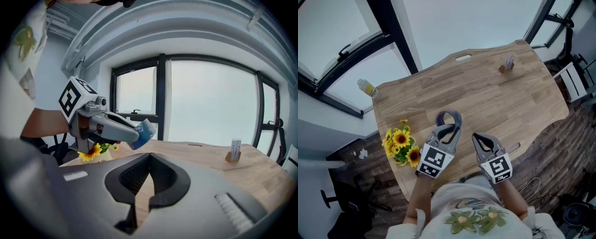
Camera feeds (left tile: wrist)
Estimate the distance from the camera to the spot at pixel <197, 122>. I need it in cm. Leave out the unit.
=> 79.7
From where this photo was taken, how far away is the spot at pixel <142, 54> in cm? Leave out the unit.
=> 75.7
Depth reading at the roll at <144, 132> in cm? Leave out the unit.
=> 15.3
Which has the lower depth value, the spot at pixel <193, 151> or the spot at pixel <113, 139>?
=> spot at pixel <113, 139>
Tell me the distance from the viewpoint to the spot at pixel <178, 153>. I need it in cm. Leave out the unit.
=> 42.6
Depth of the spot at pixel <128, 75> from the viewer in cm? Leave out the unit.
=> 103.5
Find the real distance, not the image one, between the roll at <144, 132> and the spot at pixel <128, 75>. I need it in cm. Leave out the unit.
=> 121.2
